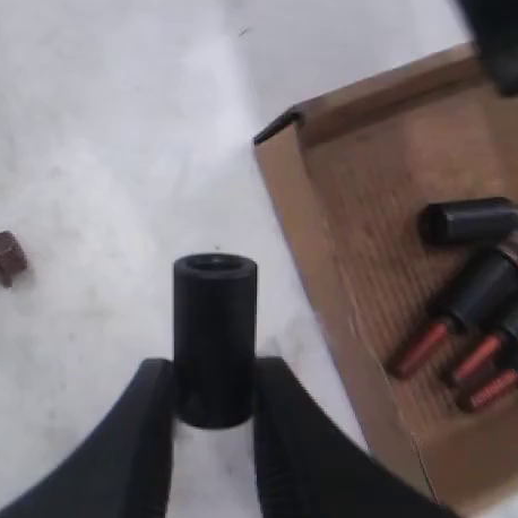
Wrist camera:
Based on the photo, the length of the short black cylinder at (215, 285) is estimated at 1.4 inches.
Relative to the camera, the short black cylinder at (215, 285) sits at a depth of 4.2 inches.
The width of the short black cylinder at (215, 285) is 0.7 inches.
